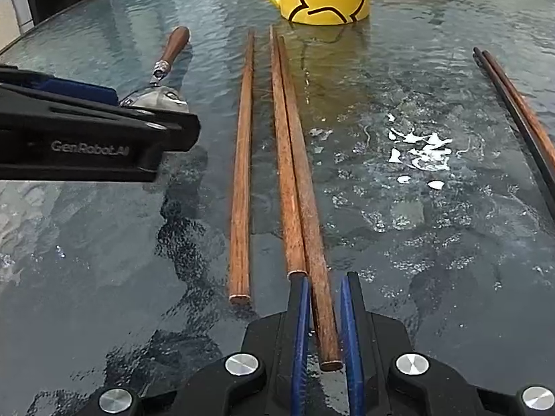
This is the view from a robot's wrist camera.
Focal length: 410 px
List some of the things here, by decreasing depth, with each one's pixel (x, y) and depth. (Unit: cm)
1. brown wooden chopstick: [293, 243], 14.6 cm
2. brown wooden chopstick: [239, 282], 13.2 cm
3. brown wooden chopstick: [331, 358], 11.2 cm

